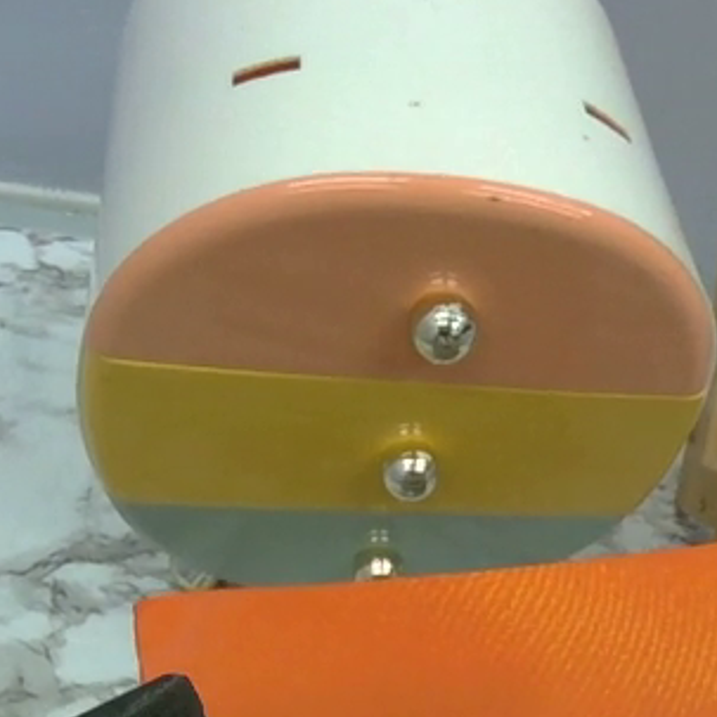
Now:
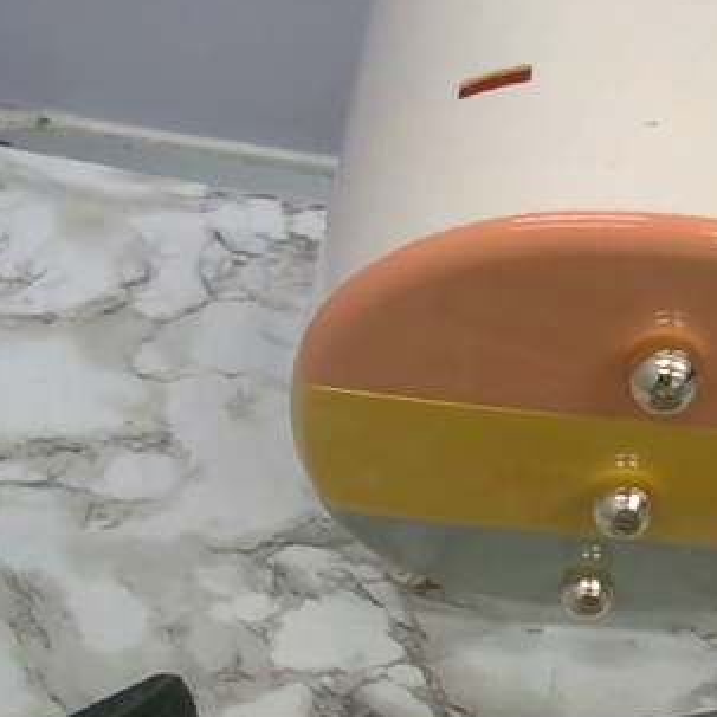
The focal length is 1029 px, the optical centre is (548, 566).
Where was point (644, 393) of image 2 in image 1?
[427, 345]
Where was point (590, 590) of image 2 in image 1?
[382, 569]
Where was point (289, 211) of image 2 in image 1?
[37, 242]
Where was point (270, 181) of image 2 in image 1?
[13, 215]
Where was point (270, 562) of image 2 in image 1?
[47, 580]
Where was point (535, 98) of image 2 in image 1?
[305, 82]
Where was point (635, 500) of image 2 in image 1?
[421, 463]
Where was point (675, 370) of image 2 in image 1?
[454, 321]
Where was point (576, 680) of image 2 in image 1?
hidden
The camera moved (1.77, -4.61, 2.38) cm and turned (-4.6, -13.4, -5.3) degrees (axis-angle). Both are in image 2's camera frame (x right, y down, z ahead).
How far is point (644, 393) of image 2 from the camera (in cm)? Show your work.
In image 1: (427, 345)
Lens distortion: small
With the camera's turn undone = (427, 345) rotated by (4.6, 13.4, 5.3) degrees = (694, 257)
Shift in y = 257 - 393 = -136 px
Pixels from centre = 257 - 566 = -309 px
Depth = (focal length * move down - pixels from centre * move ahead) / shift = (1029 * (-4.61) - (-309) * 2.38) / (-136) = (-4743.69 - (-735.42)) / (-136) = -4008.27 / (-136) = 29.5 cm
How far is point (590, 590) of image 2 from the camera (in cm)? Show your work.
In image 1: (382, 569)
Lens distortion: small
With the camera's turn undone = (382, 569) rotated by (4.6, 13.4, 5.3) degrees = (628, 482)
Shift in y = 482 - 590 = -108 px
Pixels from centre = 482 - 566 = -84 px
Depth = (focal length * move down - pixels from centre * move ahead) / shift = (1029 * (-4.61) - (-84) * 2.38) / (-108) = (-4743.69 - (-199.92)) / (-108) = -4543.77 / (-108) = 42.1 cm
